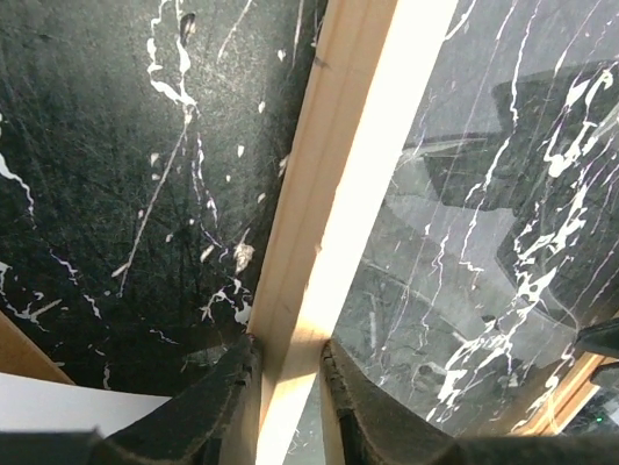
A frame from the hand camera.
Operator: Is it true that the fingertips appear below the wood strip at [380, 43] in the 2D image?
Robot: yes
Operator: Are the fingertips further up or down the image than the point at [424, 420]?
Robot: up
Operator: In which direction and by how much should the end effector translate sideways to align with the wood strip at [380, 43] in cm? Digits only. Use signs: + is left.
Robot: -1.8
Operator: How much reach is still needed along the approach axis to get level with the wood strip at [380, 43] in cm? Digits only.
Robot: 1.6
